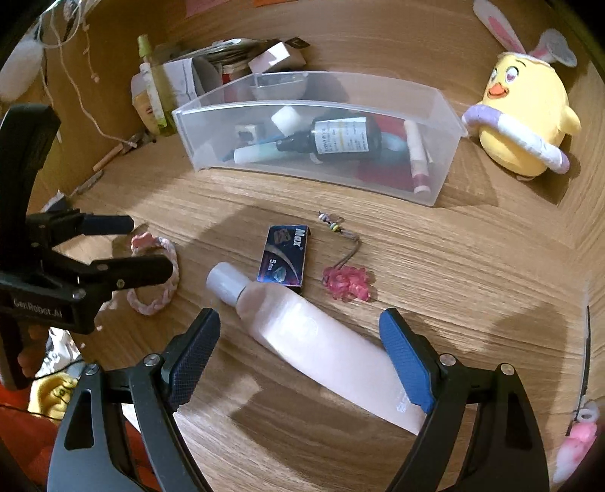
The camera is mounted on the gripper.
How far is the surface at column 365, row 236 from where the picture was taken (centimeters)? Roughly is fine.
16 centimetres.
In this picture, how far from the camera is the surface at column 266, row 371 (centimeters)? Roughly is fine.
11 centimetres.
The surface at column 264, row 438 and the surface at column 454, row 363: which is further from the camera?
The surface at column 264, row 438.
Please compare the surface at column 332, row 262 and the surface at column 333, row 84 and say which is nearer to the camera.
The surface at column 332, row 262.
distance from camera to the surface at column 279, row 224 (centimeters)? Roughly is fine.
17 centimetres.
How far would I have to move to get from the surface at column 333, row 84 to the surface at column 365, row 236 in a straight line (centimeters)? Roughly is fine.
22 centimetres.
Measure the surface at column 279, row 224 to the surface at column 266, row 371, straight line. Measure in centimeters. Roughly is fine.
10 centimetres.
